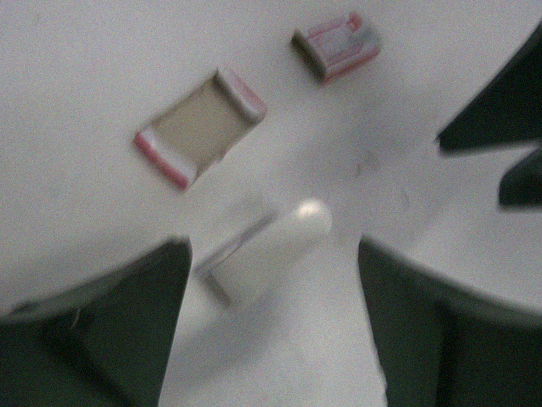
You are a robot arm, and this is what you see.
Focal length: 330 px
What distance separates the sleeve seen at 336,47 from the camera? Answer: Approx. 23.9 cm
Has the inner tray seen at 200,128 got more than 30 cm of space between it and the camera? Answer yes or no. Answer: No
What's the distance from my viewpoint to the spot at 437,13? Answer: Approx. 32.5 cm
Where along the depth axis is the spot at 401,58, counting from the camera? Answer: Approx. 28.5 cm
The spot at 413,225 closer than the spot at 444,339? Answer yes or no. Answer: No
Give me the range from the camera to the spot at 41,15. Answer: Approx. 17.8 cm
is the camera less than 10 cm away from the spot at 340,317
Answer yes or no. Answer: No
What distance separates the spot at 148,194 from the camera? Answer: Approx. 17.5 cm
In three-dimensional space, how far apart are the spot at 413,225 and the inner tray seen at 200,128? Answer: Approx. 16.4 cm
